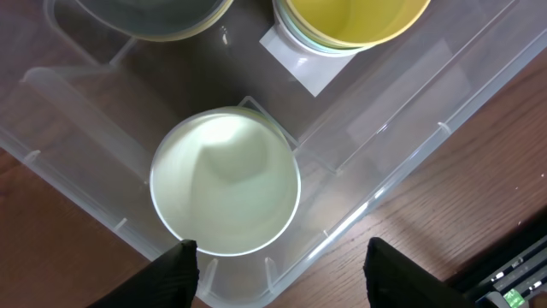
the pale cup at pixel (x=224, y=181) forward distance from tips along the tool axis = 6.7 cm
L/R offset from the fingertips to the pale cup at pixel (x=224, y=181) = 2.9 cm to the left
